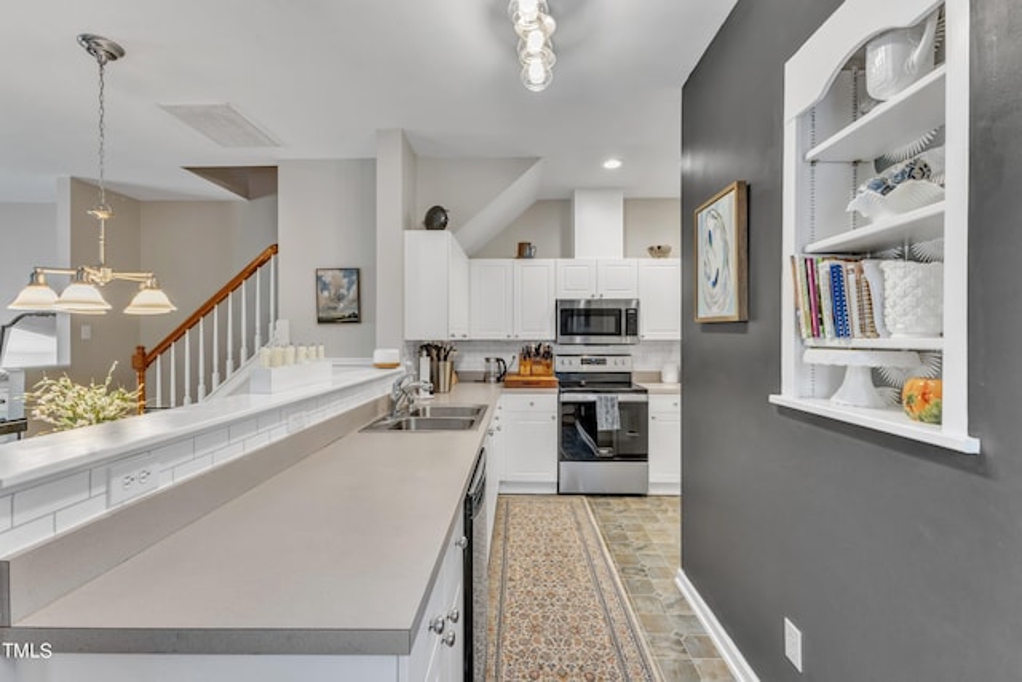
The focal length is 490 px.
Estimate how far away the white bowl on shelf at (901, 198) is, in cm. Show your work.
Opposite edges: (846, 210), (944, 190)
Actual size: about 23.2 cm
Size in pixels = sqrt((944 - 846)^2 + (210 - 190)^2) = 100 px
Distance from the camera = focal length * actual size / size in pixels = 490 * 23.2 / 100 = 113.7 cm
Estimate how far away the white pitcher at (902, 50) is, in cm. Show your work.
Opposite edges: (939, 10), (870, 98)
Actual size: about 25.8 cm
Size in pixels = sqrt((939 - 870)^2 + (98 - 10)^2) = 112 px
Distance from the camera = focal length * actual size / size in pixels = 490 * 25.8 / 112 = 112.9 cm
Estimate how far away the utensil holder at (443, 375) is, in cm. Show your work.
Opposite edges: (445, 360), (445, 393)
Actual size: about 25.9 cm
Size in pixels = 393 - 360 = 33 px
Distance from the camera = focal length * actual size / size in pixels = 490 * 25.9 / 33 = 384.6 cm
